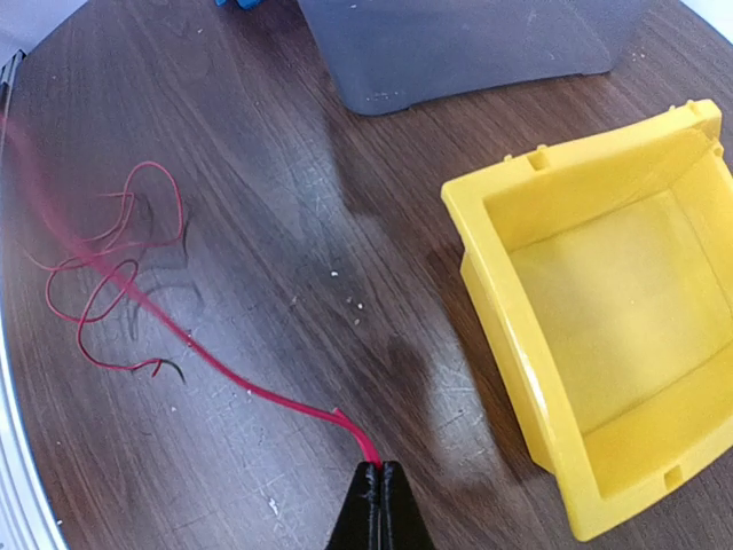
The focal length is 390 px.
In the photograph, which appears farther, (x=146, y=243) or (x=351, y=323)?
(x=146, y=243)

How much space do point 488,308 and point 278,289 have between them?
108 millimetres

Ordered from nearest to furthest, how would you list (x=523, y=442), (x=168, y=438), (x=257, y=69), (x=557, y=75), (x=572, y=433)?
(x=572, y=433)
(x=523, y=442)
(x=168, y=438)
(x=557, y=75)
(x=257, y=69)

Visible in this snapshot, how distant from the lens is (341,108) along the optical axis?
0.232 metres

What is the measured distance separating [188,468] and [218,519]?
33 mm

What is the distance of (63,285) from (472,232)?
286 millimetres

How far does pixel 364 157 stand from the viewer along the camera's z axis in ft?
0.715

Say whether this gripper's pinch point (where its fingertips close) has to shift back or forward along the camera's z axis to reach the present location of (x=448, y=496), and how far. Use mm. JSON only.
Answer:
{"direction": "forward", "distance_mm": 67}

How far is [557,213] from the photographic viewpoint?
154 millimetres

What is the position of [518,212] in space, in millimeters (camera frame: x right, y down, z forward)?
(54, -22, 137)

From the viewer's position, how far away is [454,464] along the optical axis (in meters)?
0.163

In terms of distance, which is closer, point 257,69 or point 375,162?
point 375,162

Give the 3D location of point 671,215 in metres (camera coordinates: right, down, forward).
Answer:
(0.174, -0.033, 0.178)

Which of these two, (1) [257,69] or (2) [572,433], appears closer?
(2) [572,433]

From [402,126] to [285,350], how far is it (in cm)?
14.4

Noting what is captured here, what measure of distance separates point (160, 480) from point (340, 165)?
0.694ft

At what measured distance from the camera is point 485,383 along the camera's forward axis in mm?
173

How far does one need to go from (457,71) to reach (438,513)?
23.2 cm

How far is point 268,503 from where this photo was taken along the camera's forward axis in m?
0.168

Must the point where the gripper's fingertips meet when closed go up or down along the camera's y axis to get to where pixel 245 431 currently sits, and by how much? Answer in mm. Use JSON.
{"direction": "down", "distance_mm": 27}

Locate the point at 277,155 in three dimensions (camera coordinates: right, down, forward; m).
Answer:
(-0.058, -0.072, 0.228)

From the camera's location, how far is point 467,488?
0.159m

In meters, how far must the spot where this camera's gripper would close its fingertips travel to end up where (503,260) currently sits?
0.071

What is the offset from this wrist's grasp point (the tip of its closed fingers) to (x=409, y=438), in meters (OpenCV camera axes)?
(0.016, 0.023, 0.078)

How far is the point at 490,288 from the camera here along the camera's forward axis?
0.108 m

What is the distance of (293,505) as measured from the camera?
16.6 cm

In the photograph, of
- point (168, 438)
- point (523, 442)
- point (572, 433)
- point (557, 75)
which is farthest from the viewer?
point (557, 75)
